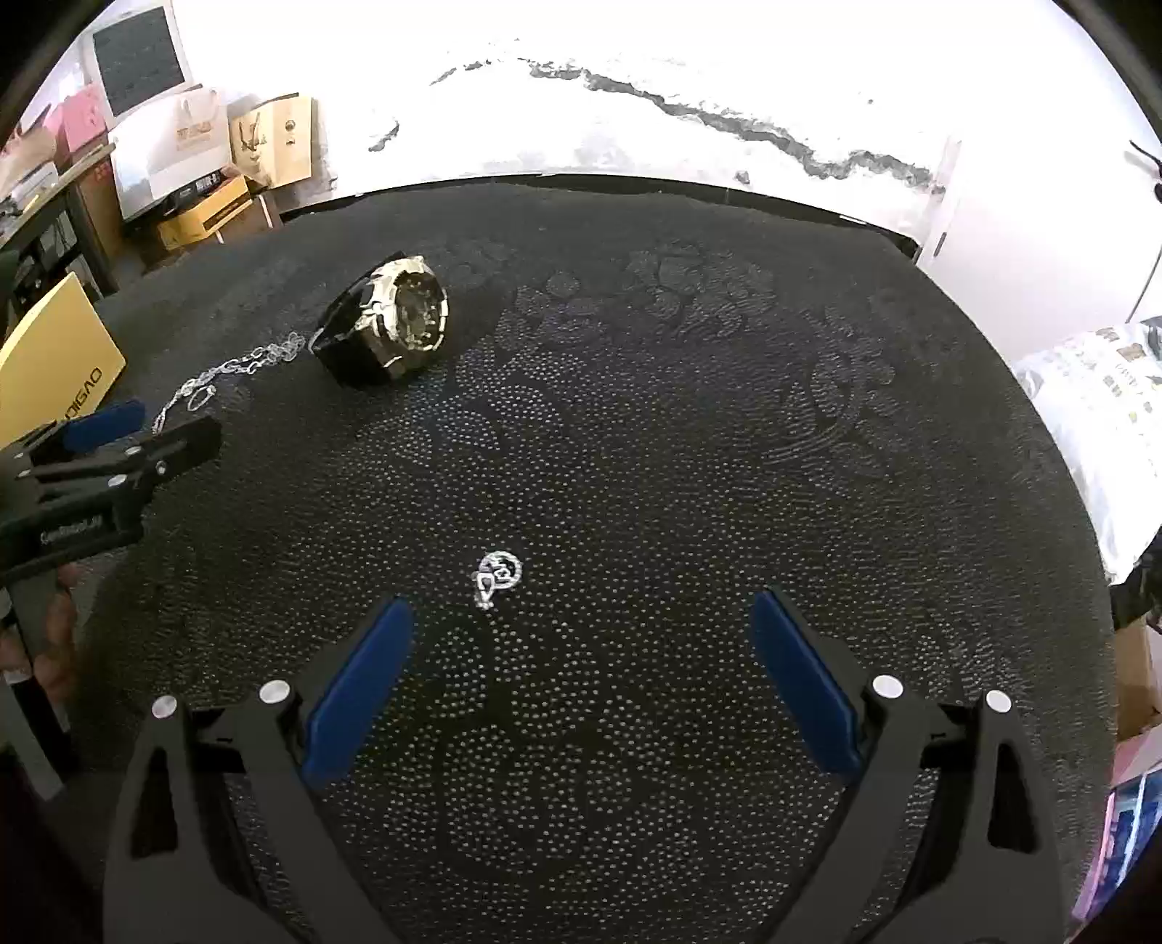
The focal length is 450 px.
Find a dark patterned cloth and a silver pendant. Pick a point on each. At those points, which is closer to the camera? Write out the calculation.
Dark patterned cloth: at (680, 404), depth ~ 18.1 cm
Silver pendant: at (498, 571), depth ~ 13.9 cm
Comparison: 13.9 < 18.1
Closer: silver pendant
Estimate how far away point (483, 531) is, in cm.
14.8
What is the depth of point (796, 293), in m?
0.238
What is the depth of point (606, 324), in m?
0.210
